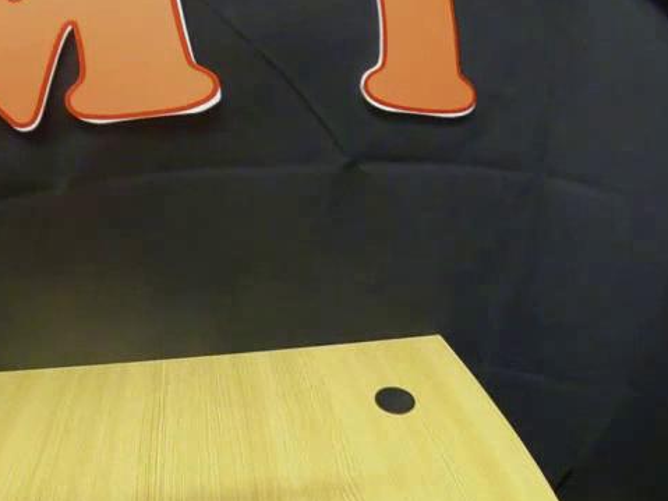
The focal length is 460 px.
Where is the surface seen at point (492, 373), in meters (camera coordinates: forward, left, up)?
(0.790, -0.315, -0.228)

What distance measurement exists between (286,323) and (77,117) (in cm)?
38.3

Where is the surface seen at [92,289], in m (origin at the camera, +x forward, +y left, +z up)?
(0.465, 0.277, -0.046)

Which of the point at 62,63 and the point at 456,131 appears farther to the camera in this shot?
the point at 456,131

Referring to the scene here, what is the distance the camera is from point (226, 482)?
1.273 ft

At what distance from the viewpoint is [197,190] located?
46.2 centimetres

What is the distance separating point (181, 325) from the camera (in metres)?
0.535

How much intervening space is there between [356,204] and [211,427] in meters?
0.341

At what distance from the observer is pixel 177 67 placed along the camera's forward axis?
396 mm

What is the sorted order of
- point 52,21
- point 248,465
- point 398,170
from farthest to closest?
point 398,170 > point 248,465 > point 52,21

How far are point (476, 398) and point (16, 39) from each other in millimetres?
708

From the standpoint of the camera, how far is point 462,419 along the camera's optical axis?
0.529m

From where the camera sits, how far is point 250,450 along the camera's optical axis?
0.435m

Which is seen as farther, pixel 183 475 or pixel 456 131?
pixel 456 131

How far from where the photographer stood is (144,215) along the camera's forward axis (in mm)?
452

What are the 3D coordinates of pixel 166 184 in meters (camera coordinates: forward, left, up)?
(0.446, 0.168, 0.082)

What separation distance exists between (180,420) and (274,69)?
1.498ft

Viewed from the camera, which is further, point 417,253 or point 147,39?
point 417,253

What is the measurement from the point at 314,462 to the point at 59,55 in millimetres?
539

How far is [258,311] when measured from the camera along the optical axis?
56.7 centimetres

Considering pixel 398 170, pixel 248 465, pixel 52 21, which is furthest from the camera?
pixel 398 170

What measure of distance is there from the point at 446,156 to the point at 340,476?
43.5 centimetres

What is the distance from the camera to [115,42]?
0.361 meters
